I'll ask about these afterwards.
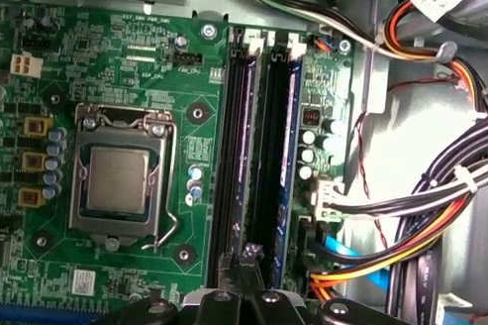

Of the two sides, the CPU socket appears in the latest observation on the left.
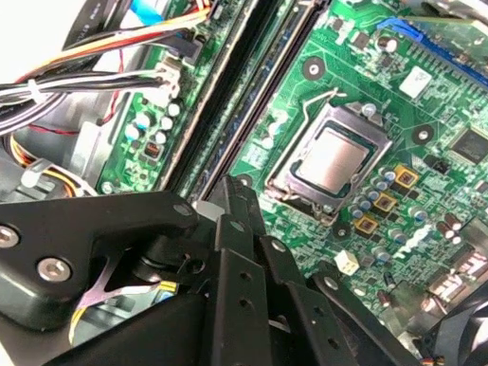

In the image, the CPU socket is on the right.
